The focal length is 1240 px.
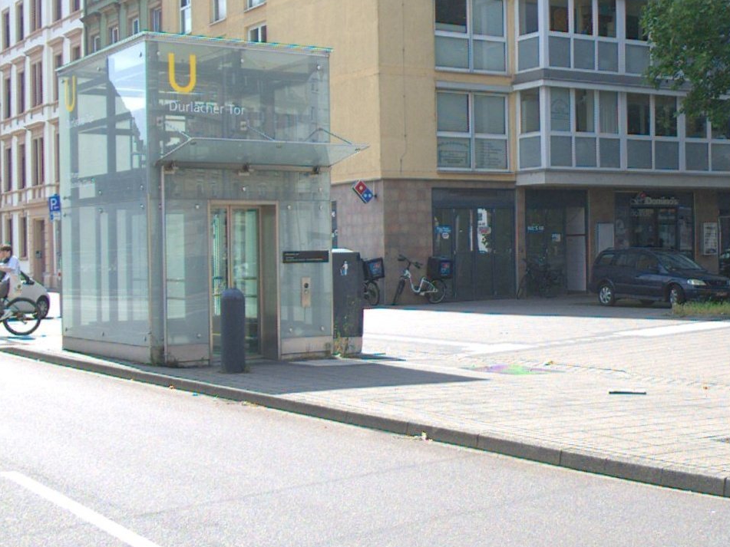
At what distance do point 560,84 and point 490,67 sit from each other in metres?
2.14

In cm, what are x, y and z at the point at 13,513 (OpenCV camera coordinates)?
(-224, 146, 822)

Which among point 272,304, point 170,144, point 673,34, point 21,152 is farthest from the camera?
point 21,152

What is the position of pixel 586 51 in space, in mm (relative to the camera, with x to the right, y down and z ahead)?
(6380, -6133, 35373)

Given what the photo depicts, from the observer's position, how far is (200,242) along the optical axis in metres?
17.1

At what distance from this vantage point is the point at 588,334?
67.2 feet

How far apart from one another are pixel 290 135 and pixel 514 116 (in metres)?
18.9

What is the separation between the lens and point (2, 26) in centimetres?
6628

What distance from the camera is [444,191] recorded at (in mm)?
34724

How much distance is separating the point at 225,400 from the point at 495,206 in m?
22.8

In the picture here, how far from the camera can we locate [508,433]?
10.4 m

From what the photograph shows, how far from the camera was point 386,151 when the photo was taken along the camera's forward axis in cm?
3355

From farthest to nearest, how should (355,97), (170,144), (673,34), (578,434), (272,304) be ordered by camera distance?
(355,97) → (673,34) → (272,304) → (170,144) → (578,434)

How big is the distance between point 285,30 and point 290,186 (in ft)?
69.5

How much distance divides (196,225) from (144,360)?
186 cm

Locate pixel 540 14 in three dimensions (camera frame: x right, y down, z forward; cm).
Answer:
(495, -700, 3468)

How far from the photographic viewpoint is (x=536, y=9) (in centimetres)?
3461

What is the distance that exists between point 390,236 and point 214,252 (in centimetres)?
1680

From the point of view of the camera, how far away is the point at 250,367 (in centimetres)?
1572

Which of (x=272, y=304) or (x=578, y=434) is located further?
(x=272, y=304)

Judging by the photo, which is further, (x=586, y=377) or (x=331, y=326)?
(x=331, y=326)

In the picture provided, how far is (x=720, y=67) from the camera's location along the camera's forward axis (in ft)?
94.1

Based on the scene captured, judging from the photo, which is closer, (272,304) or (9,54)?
(272,304)
